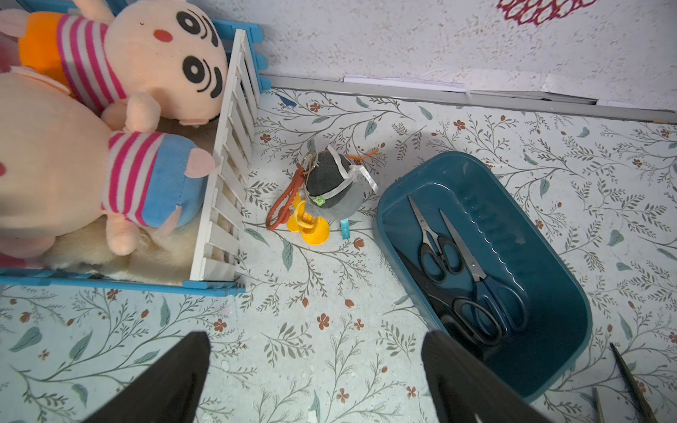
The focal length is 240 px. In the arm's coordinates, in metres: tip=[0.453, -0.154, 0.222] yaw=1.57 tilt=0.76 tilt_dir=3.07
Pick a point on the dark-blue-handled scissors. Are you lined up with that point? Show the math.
Dark-blue-handled scissors: pixel (492, 291)
Where the gripper would land if lowered vertically: (311, 304)
Offset right in the image ~ 0.232 m
Offset up in the image ~ 0.014 m
Image right, in the arm's axes = (cos(yaw), sin(yaw)) = (cos(1.57), sin(1.57)) = (0.001, 1.000)
Image up, in the arm's axes = (-sin(yaw), cos(yaw)) = (-1.000, 0.001)
Move = offset right * image right + offset up * image up = 0.232 * (0.001, 1.000) + 0.014 * (-1.000, 0.001) = (-0.014, 0.232) m
New position = tip + move = (0.453, -0.154) + (-0.014, 0.232) = (0.439, 0.078) m
Length of the move = sqrt((-0.014)**2 + 0.232**2) = 0.232 m
Lined up (within 0.02 m)? 0.232 >= 0.02, so no
